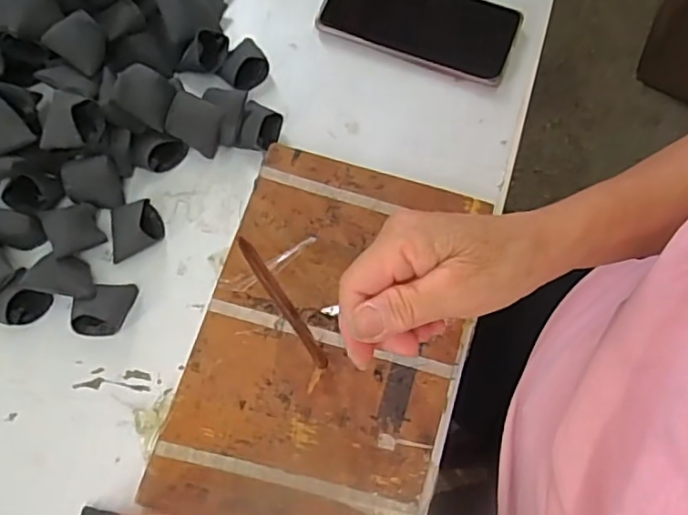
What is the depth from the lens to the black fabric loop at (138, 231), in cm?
44.3
